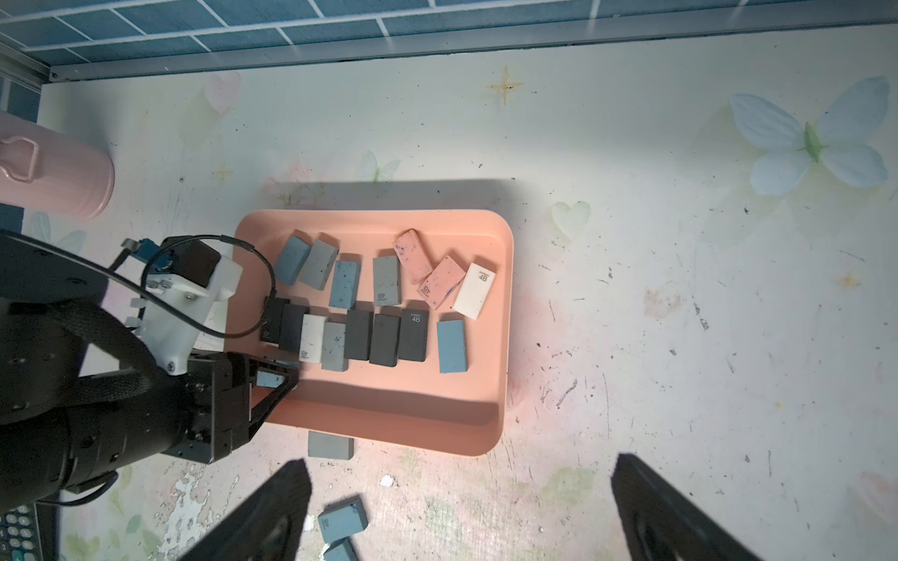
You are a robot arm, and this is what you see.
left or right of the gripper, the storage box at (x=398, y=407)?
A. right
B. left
B
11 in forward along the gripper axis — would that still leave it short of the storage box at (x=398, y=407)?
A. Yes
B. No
B
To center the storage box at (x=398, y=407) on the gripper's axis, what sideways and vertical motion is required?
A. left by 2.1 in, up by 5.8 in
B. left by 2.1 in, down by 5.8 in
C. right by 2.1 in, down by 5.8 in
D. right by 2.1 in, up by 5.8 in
B
